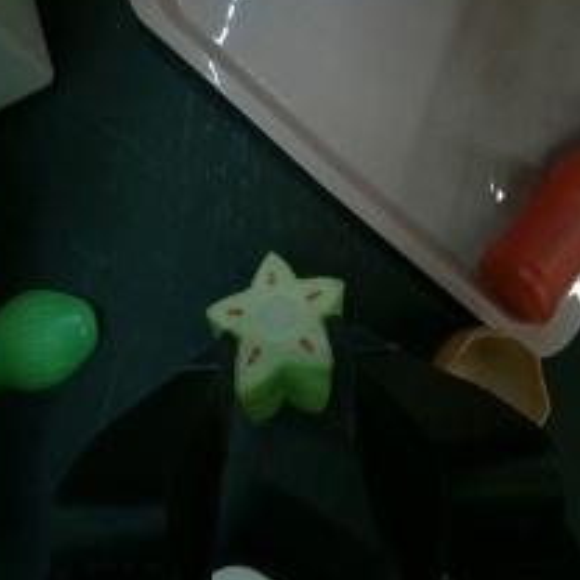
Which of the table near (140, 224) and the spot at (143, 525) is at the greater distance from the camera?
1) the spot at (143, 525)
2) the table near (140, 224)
2) the table near (140, 224)
